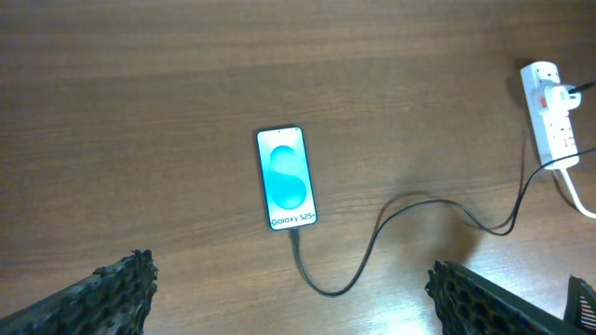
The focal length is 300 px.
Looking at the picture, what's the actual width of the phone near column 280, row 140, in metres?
around 0.08 metres
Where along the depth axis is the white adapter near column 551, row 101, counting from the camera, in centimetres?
around 53 centimetres
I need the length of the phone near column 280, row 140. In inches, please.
around 6 inches
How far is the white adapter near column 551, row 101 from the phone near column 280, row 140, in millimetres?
around 489 millimetres
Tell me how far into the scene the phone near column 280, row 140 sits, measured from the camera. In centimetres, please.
around 49 centimetres
